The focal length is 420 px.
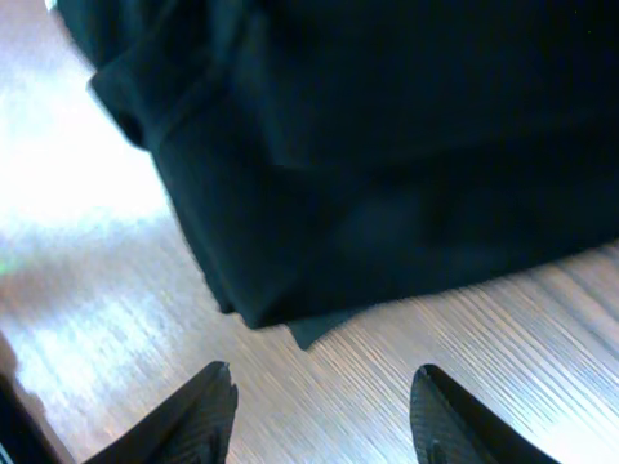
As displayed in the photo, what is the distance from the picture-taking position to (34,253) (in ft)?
0.898

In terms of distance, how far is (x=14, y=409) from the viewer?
31.5 cm

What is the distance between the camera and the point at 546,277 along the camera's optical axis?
13.4 cm

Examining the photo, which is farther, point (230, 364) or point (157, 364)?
point (157, 364)

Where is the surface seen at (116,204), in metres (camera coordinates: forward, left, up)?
(0.228, 0.104, 0.015)

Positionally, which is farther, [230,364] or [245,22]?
[230,364]

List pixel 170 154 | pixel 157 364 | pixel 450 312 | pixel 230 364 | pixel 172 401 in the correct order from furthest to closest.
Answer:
pixel 157 364 → pixel 230 364 → pixel 450 312 → pixel 170 154 → pixel 172 401

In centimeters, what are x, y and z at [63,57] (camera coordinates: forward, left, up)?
(23.0, 13.4, 9.5)

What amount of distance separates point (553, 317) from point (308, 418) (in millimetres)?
112

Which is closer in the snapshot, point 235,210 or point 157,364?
point 235,210

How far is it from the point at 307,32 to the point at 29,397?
0.332m

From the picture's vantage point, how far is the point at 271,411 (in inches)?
7.82

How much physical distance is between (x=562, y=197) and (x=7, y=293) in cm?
34.1

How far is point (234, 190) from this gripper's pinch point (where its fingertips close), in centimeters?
5.9

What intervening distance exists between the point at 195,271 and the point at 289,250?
0.101 m

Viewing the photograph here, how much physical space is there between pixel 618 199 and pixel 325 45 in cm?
9.4

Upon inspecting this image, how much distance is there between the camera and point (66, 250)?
0.841ft

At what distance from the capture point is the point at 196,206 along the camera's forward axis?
0.127 metres

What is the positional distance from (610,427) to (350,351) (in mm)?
92

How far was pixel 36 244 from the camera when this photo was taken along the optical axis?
270 mm

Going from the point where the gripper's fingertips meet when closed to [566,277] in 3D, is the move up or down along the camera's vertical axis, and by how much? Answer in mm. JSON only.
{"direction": "up", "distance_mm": 20}

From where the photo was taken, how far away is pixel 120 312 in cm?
24.1

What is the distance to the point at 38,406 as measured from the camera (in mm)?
302

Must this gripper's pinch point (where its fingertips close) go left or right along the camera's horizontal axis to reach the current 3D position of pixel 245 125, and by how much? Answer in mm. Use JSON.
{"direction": "left", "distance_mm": 21}

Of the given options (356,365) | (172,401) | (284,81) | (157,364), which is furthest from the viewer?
(157,364)

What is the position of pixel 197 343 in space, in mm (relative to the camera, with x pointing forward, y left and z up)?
(215, 57, -57)

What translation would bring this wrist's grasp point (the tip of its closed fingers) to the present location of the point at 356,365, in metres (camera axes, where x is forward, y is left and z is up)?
(0.078, -0.017, -0.021)
